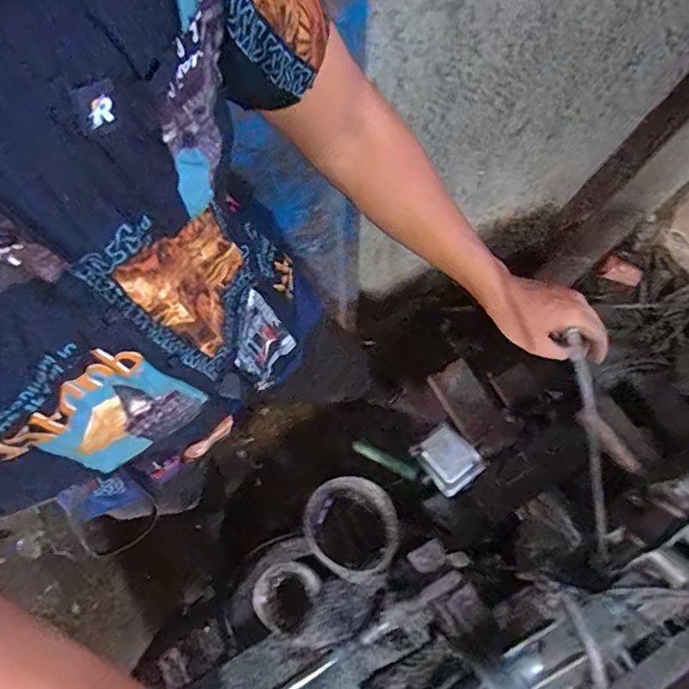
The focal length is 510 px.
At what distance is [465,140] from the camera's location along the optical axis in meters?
1.003

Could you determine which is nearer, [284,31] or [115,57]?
[115,57]

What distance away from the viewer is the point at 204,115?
269 mm

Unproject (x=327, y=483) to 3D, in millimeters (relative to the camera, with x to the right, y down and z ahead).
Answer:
(-23, 193, 709)

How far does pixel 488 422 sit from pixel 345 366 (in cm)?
40.8

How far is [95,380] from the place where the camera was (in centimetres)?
32.7

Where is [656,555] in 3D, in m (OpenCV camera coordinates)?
(0.331, 0.224, 0.542)

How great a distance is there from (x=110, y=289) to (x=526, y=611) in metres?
0.551

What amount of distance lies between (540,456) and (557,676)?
0.634m

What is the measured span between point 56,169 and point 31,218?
0.075 feet

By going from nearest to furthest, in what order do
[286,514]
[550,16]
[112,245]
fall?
[112,245]
[550,16]
[286,514]

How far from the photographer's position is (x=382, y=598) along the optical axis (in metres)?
0.607

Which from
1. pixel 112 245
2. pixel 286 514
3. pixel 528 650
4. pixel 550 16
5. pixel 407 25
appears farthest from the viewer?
pixel 286 514

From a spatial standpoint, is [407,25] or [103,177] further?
[407,25]

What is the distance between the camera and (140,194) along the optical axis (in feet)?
0.828

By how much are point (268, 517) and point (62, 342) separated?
1.127m

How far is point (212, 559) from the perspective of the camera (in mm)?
1288

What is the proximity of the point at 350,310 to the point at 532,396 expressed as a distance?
50.3 centimetres

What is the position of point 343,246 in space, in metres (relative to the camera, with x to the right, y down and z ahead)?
(-0.003, -0.200, 1.041)

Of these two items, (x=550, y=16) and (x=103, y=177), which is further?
(x=550, y=16)

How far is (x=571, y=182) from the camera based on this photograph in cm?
134.4

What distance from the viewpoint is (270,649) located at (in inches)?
26.33

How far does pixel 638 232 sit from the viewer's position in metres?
1.541
